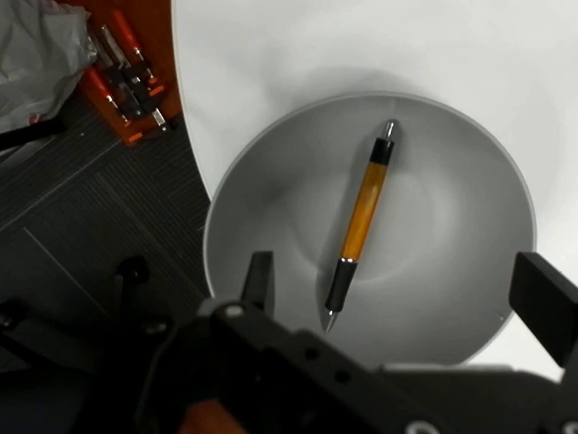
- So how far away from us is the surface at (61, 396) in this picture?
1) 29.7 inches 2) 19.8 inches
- 1)
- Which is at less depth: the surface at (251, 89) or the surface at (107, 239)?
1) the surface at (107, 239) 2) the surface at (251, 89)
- 2)
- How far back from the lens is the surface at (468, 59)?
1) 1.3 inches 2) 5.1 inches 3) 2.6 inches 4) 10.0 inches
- 4)
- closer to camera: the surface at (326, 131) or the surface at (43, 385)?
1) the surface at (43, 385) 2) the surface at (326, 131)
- 2)
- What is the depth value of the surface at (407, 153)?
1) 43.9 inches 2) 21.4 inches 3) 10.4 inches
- 3)
